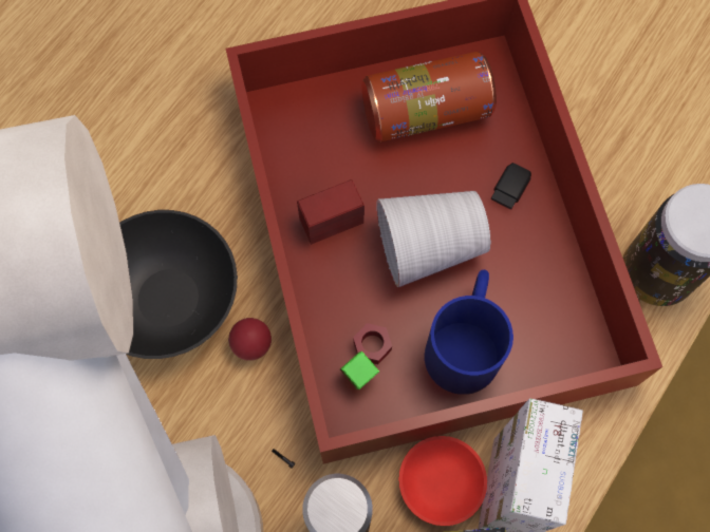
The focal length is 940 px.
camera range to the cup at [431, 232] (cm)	84
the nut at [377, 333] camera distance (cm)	87
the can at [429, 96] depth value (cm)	90
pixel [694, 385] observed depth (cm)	160
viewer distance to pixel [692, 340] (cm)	89
